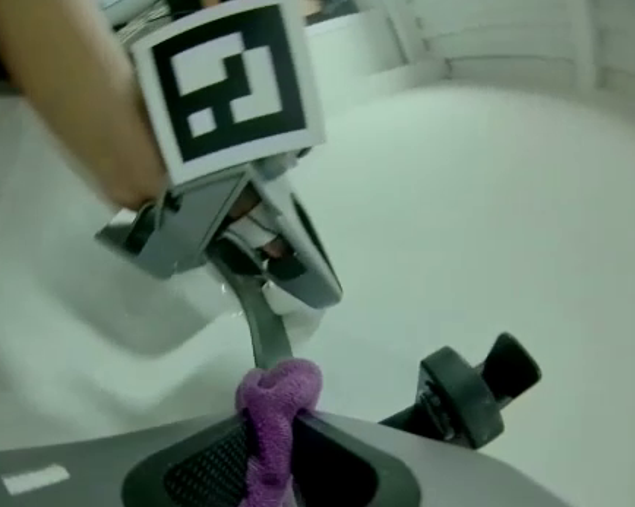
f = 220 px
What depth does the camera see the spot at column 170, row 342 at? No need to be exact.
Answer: Approximately 20 cm.
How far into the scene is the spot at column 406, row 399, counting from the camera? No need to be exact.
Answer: Approximately 21 cm.
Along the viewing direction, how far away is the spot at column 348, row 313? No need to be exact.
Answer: Approximately 33 cm.
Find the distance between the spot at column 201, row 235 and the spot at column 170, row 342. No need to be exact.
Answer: Approximately 19 cm.
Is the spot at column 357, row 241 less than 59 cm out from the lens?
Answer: Yep.
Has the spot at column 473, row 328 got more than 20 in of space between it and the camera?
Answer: Nope.
